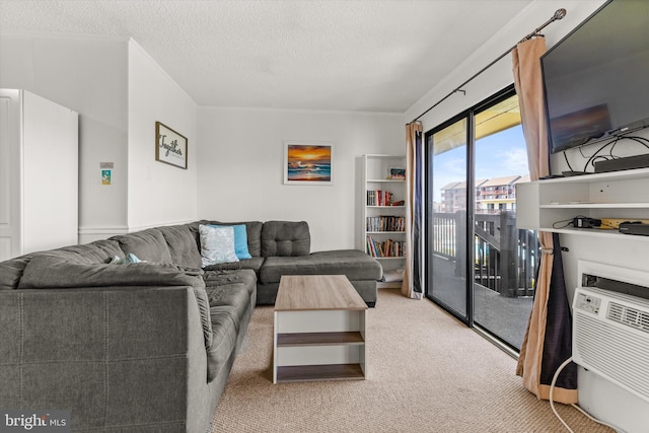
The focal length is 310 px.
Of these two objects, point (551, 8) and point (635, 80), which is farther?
point (551, 8)

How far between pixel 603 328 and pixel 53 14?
395 cm

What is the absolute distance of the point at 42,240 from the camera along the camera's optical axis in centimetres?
213

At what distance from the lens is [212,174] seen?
171 inches

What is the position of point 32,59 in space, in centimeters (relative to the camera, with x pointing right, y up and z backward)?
(-235, 127, -250)

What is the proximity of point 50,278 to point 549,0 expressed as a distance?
3.04m

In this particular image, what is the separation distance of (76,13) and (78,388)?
8.24 feet

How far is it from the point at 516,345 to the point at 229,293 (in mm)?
2257

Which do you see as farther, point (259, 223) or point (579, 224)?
point (259, 223)

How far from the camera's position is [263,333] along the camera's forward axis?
9.01ft

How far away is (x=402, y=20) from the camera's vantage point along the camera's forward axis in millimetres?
2275

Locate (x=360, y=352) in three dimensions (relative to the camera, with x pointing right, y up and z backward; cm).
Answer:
(25, -94, -213)

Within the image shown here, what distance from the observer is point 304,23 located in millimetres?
2318

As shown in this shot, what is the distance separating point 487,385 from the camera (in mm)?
1962

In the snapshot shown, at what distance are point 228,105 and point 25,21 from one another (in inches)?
85.0

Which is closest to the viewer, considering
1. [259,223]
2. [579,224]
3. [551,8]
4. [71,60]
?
[579,224]

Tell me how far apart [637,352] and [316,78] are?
10.5 ft

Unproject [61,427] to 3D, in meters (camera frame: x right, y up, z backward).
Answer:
(-1.03, -0.82, -1.21)

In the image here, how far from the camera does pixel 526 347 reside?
1.94 metres

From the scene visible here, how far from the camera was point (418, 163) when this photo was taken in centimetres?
394

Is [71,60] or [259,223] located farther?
[259,223]

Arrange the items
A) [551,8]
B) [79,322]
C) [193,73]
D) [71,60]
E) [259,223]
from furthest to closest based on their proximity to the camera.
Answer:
1. [259,223]
2. [193,73]
3. [71,60]
4. [551,8]
5. [79,322]

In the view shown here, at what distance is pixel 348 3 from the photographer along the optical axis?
209 cm
